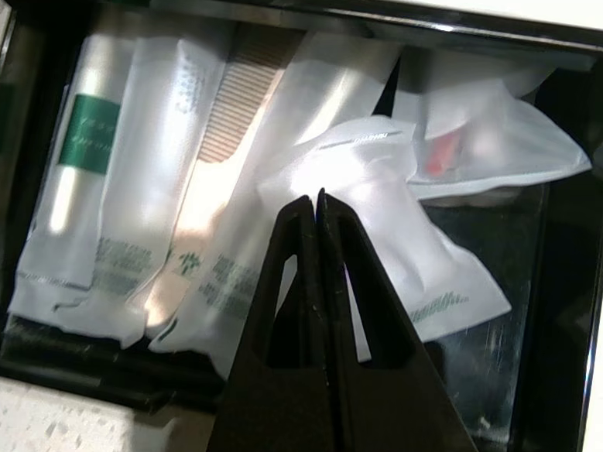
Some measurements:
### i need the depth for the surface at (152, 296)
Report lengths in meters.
Estimated at 0.18 m.

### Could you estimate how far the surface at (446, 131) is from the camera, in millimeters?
Somewhere near 180 mm.

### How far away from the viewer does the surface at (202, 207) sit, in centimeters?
Close to 19 cm.

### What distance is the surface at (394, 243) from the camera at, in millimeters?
The depth is 164 mm.

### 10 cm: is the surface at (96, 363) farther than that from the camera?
Yes

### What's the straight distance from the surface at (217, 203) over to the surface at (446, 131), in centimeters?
That's roughly 9 cm.

